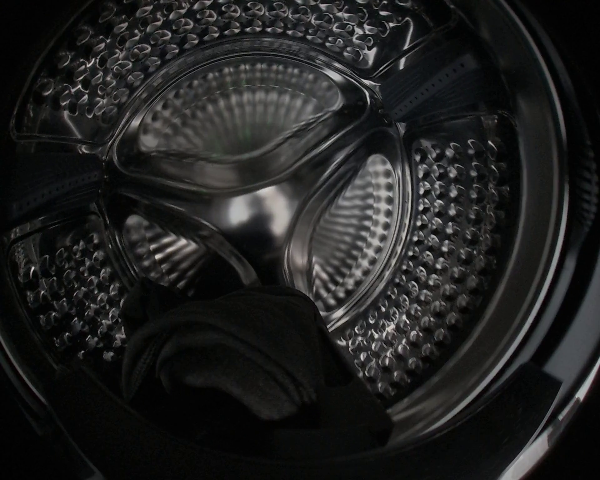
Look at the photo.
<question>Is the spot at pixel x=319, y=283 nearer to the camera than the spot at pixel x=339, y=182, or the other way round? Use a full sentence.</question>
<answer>Measured from the camera, the closer of the spot at pixel x=339, y=182 and the spot at pixel x=319, y=283 is the spot at pixel x=339, y=182.</answer>
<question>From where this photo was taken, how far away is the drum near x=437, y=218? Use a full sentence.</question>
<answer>The drum near x=437, y=218 lies at roughly 203 mm from the camera.</answer>
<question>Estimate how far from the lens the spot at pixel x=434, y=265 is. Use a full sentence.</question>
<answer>In camera coordinates, the spot at pixel x=434, y=265 has a depth of 205 mm.</answer>
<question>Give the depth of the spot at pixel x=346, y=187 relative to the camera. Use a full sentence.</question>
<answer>From the lens, the spot at pixel x=346, y=187 is about 226 mm away.</answer>
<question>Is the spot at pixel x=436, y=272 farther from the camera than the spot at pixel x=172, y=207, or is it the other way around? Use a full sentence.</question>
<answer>Between the spot at pixel x=436, y=272 and the spot at pixel x=172, y=207, the greater distance from the camera belongs to the spot at pixel x=436, y=272.</answer>
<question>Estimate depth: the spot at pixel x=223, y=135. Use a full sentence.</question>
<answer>Measured from the camera, the spot at pixel x=223, y=135 is 169 mm away.</answer>
